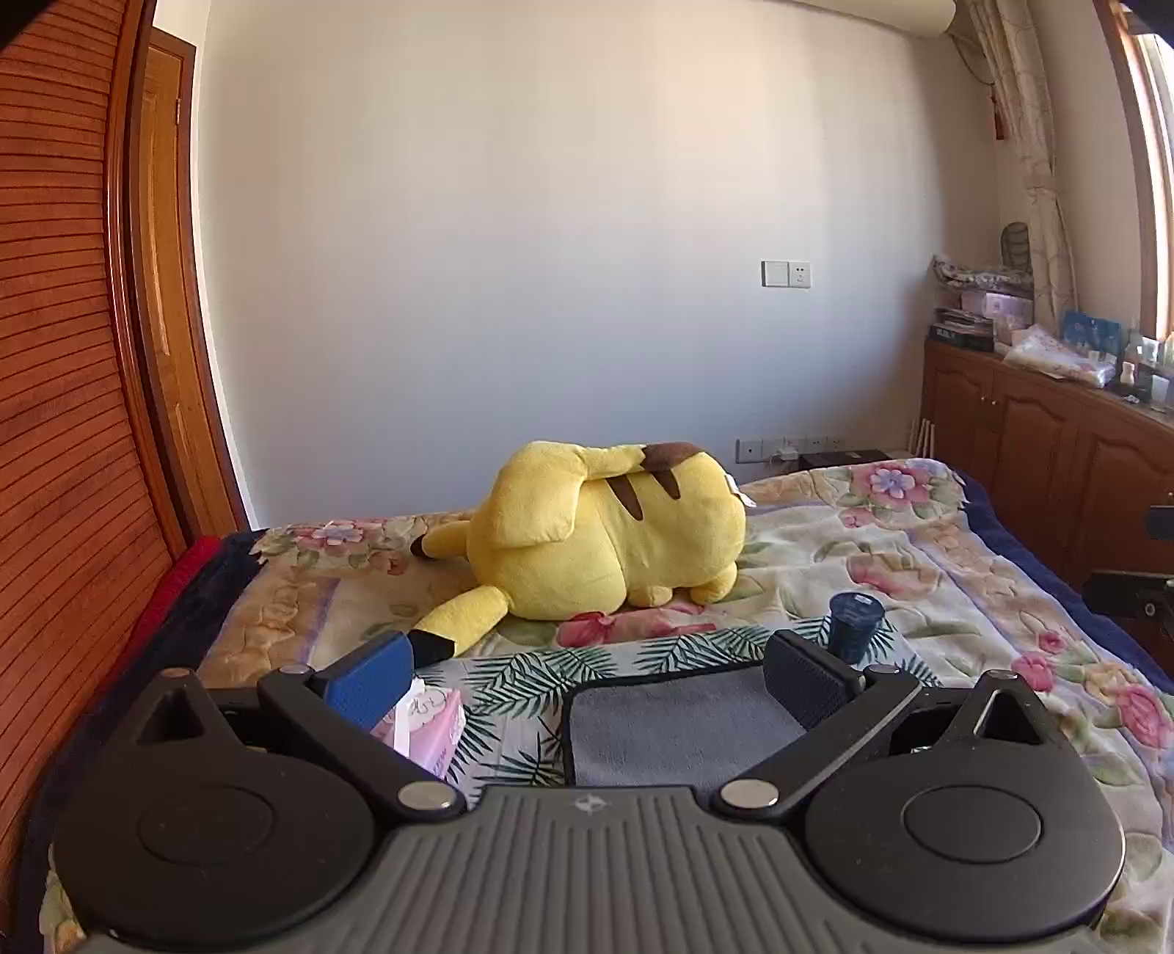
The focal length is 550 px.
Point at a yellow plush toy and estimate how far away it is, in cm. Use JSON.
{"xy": [577, 531], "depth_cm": 68.2}
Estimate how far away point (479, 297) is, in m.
1.49
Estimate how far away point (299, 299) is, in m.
1.42
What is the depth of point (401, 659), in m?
0.13
